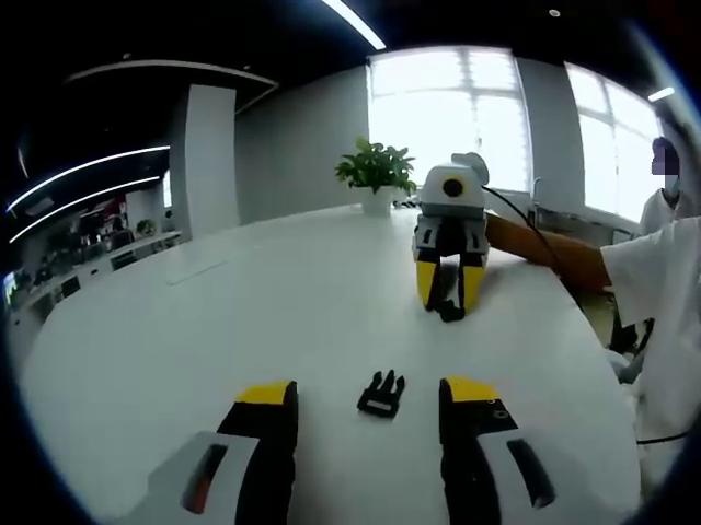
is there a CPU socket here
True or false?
false
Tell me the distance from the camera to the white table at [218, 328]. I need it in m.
0.19
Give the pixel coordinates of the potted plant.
[375, 172]
